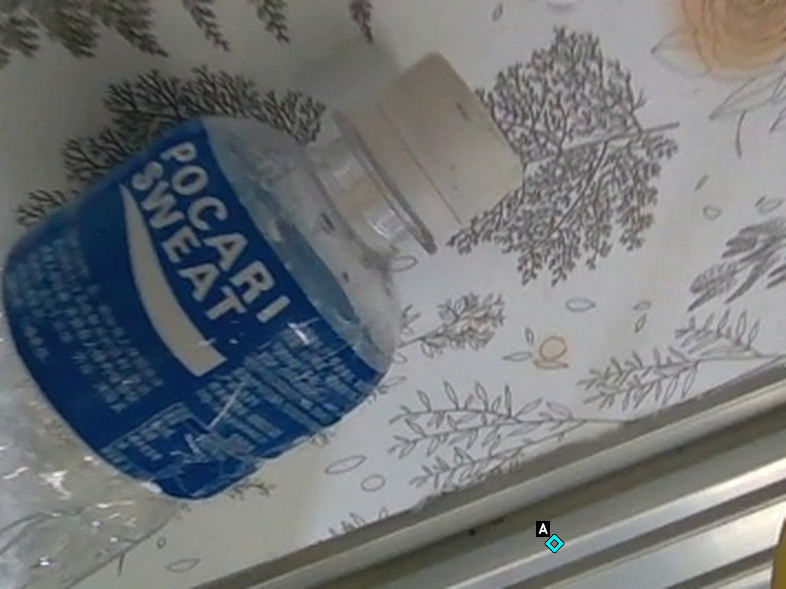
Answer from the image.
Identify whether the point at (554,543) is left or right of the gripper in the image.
I'd say right.

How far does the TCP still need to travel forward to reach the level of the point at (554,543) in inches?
Approx. 5.0 inches.

